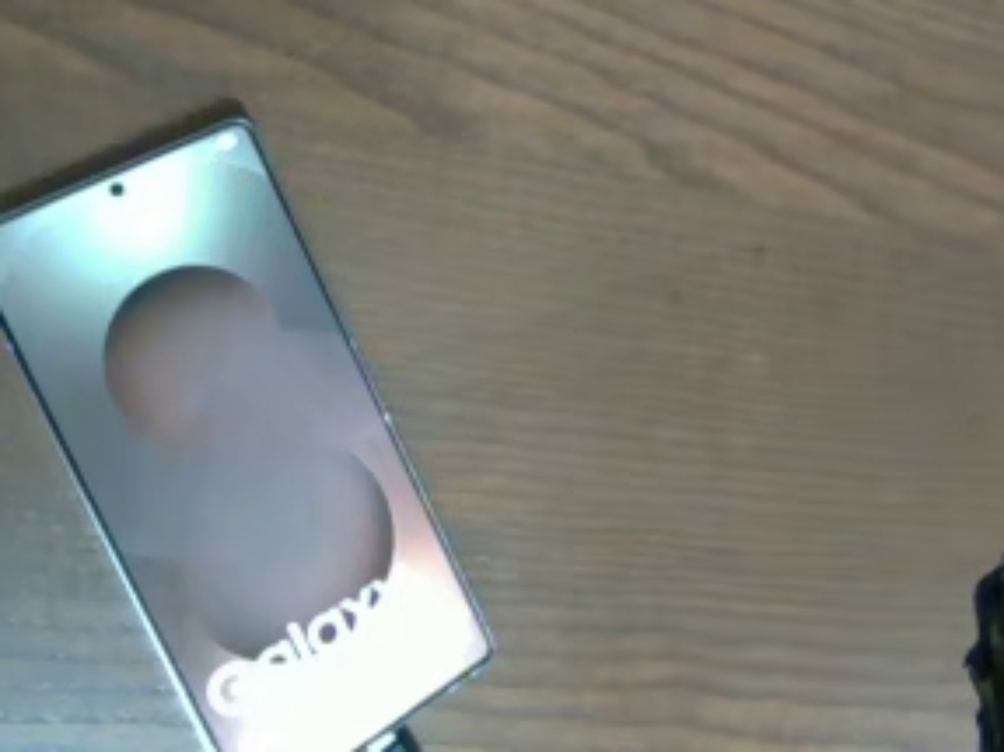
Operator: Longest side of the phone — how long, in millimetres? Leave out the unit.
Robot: 163
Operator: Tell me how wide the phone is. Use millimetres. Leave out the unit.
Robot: 77
